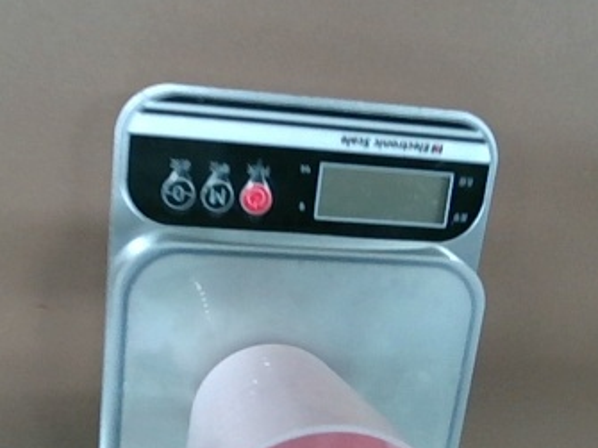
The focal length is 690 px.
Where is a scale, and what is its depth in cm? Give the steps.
Location: (307, 222)
Opposite edges: (105, 333), (474, 355)
Size in the image = sqrt((474 - 105)**2 + (355 - 333)**2) = 370 px
Actual size ~ 14.3 cm
Depth = focal length * actual size / size in the image = 690 * 14.3 / 370 = 26.7 cm
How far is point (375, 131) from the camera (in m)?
0.252
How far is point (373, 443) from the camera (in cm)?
22.7
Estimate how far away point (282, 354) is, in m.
0.250
